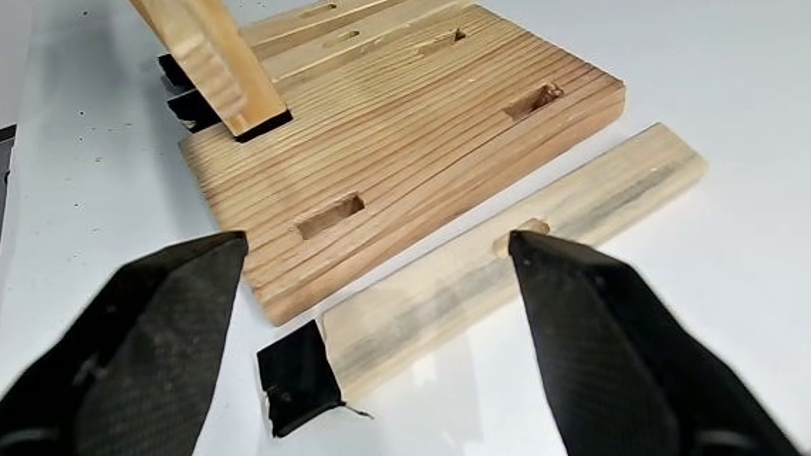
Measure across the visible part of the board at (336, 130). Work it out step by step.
Real size ≈ 21.1 cm
Edge pixels: (211, 208), (513, 23)
Apparent size = √((513 - 211)² + (208 - 23)²) = 354 px
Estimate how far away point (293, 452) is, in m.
0.165
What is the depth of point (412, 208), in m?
0.196
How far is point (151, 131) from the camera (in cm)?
29.0
